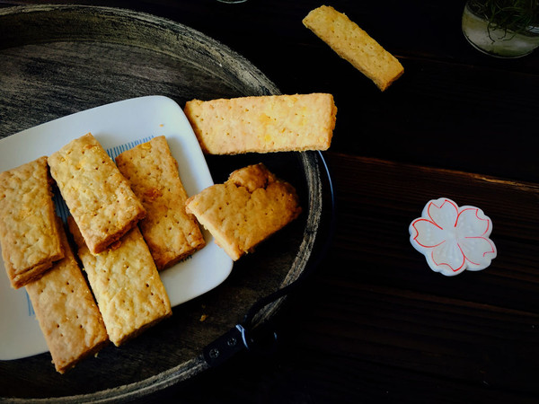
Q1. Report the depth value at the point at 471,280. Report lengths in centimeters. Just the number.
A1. 34.5

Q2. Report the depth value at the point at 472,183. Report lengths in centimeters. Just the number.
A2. 36.8

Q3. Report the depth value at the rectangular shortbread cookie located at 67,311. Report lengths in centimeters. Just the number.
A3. 30.6

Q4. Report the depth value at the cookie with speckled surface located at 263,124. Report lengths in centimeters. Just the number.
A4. 34.1

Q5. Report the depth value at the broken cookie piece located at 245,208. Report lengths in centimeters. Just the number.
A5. 32.7

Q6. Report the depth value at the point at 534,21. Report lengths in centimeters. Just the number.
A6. 35.9

